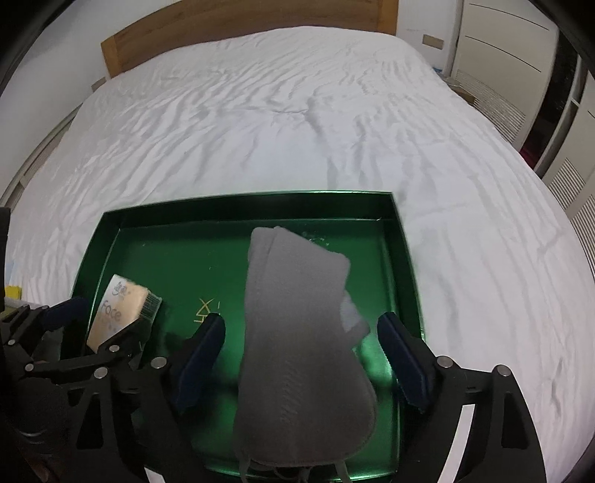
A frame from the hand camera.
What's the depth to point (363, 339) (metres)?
0.131
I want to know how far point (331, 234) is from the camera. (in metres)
0.171
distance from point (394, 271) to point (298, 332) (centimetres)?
8.4
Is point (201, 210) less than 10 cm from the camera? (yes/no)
no
